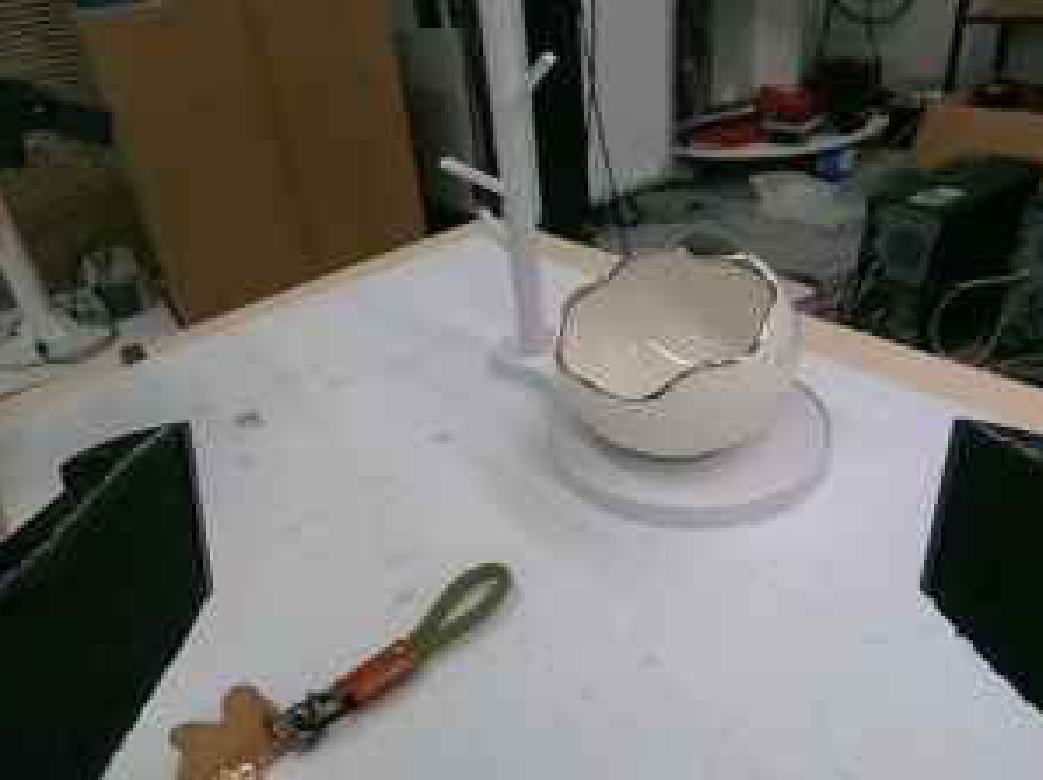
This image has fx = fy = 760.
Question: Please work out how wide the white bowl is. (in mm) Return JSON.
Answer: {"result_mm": 129}

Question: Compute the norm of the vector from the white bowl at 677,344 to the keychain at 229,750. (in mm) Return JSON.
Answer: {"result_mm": 324}

